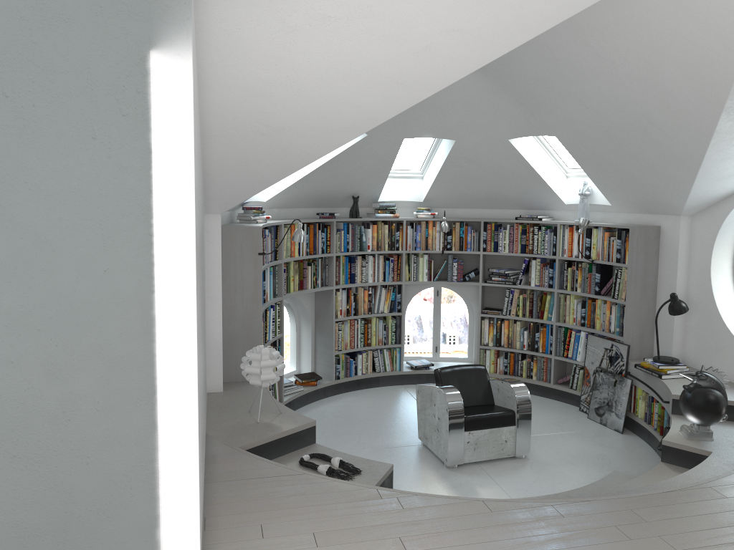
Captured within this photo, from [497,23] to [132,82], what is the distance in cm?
172

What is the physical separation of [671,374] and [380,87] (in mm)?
4069

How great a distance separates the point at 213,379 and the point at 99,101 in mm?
3251

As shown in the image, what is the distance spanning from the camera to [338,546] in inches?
118

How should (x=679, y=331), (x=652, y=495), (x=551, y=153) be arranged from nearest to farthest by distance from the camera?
(x=652, y=495)
(x=679, y=331)
(x=551, y=153)

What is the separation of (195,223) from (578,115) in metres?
3.96

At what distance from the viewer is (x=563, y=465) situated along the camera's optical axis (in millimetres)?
5563

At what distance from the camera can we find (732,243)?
234 inches

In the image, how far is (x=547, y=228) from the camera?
24.1 ft

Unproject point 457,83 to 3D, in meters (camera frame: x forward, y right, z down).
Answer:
(5.97, 0.85, -1.62)

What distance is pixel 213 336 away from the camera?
5.22 metres

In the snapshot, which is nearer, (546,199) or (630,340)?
(630,340)

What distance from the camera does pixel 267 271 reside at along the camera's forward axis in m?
6.20

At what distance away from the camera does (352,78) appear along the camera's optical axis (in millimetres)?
3427

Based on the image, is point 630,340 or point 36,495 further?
point 630,340

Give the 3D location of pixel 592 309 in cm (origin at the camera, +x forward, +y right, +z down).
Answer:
(693, 246, 58)

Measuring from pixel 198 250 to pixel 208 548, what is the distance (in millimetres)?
1395

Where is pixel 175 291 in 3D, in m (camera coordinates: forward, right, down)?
(2.57, -0.78, 0.14)

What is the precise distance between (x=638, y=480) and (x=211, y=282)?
3539 millimetres

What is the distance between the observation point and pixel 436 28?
10.1ft

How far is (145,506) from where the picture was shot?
8.64 feet

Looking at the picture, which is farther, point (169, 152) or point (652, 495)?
point (652, 495)

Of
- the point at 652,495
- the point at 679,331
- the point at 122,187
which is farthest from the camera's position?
the point at 679,331
